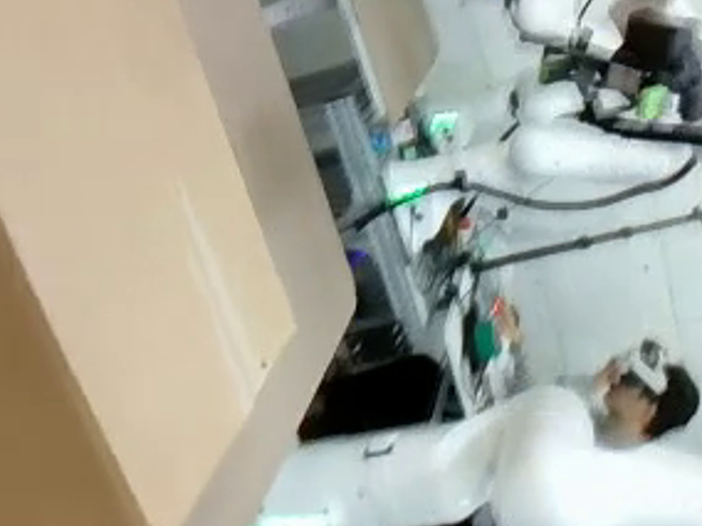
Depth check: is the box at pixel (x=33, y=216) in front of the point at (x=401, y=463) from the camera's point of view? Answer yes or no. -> Yes
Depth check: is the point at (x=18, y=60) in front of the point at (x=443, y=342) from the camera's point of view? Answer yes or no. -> Yes
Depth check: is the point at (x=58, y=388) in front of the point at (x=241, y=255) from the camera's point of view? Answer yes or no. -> Yes
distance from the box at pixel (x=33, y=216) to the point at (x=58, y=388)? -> 7.4 centimetres or so.
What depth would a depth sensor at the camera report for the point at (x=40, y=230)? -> Roughly 35.8 centimetres from the viewpoint.
